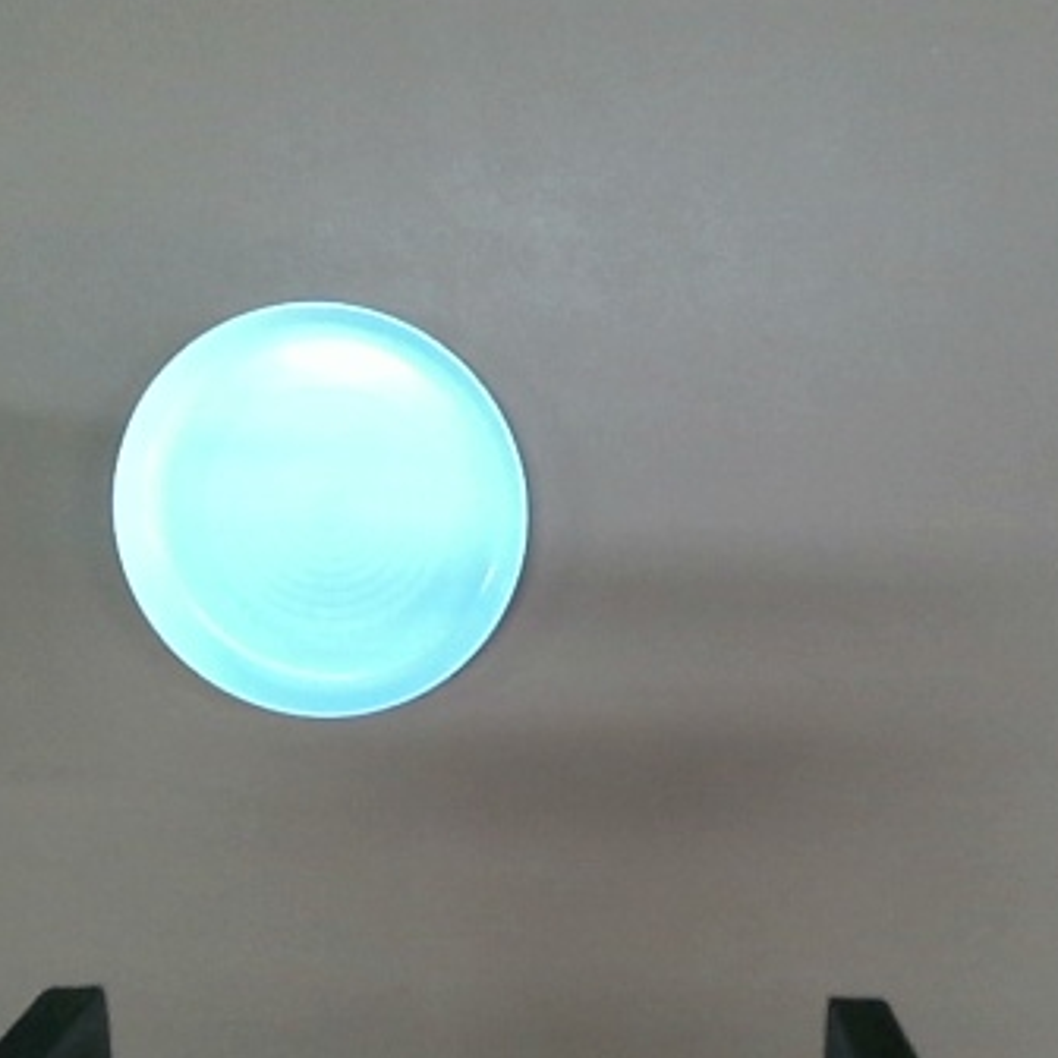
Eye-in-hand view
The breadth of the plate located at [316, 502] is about 18.6 centimeters.
